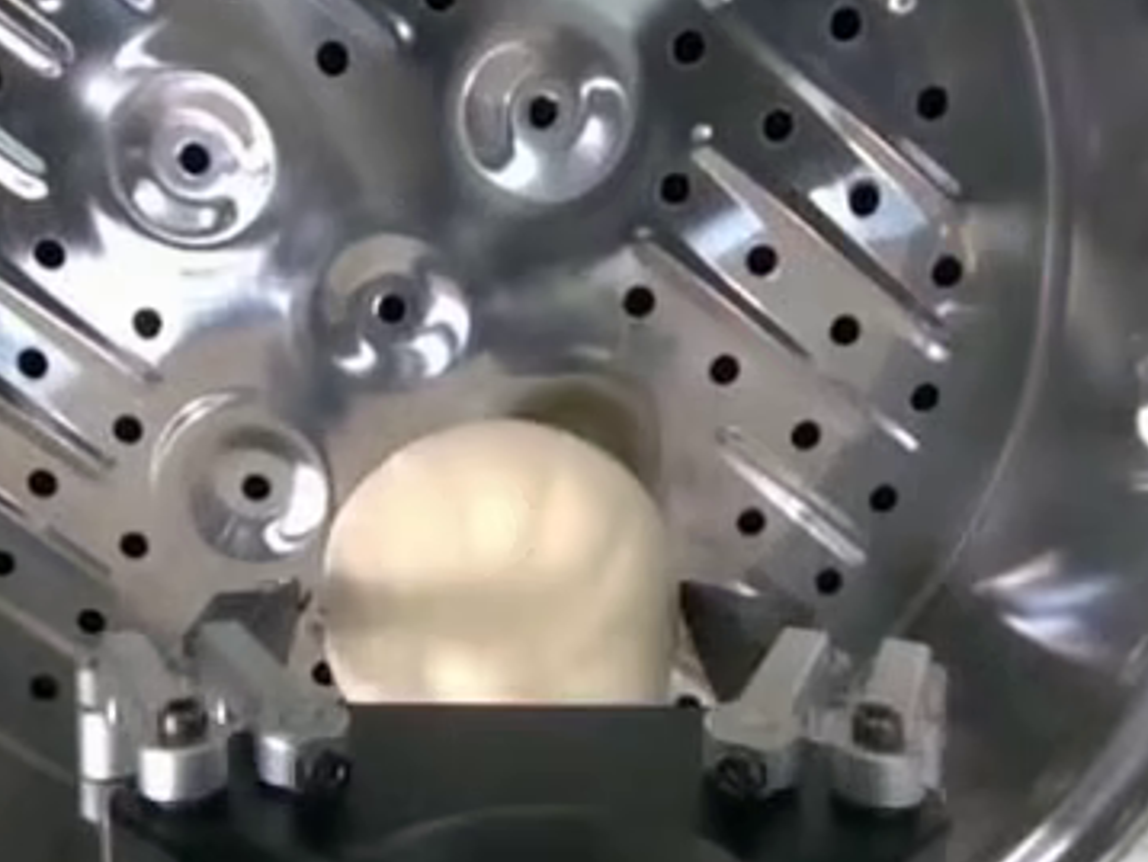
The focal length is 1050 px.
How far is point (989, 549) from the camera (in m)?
0.227
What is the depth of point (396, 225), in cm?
22.2
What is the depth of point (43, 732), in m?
0.249
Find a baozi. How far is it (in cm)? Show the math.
Pixel: (498, 565)
Endpoints: (325, 562), (671, 562)
Size in the image = 671 − 325 = 346 px
Actual size ≈ 8.0 cm
Distance = focal length × actual size / size in the image = 1050 × 8.0 / 346 = 24.3 cm
